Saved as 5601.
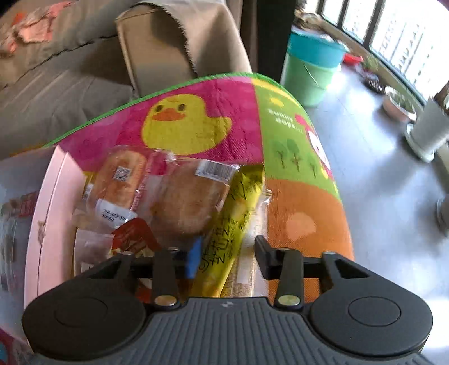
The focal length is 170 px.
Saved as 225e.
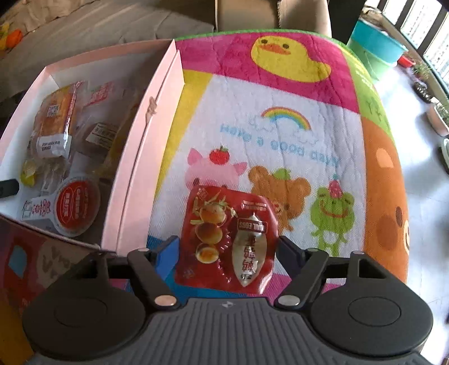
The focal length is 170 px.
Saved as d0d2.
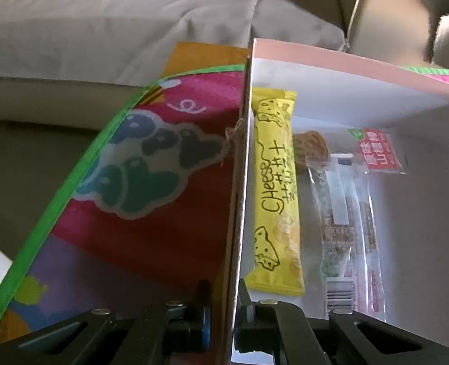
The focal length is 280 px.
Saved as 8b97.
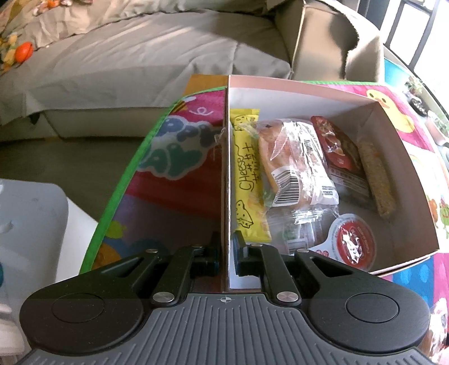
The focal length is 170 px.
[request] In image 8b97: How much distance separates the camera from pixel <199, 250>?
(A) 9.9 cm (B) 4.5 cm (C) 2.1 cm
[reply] (A)
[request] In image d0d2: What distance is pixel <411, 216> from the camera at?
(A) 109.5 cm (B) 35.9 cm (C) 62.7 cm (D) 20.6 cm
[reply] (D)
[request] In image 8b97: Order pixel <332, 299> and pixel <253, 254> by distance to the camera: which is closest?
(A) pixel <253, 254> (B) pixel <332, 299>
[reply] (B)
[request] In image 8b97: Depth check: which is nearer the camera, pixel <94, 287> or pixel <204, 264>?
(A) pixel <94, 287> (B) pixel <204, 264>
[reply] (A)
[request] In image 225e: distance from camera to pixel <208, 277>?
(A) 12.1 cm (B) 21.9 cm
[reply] (A)
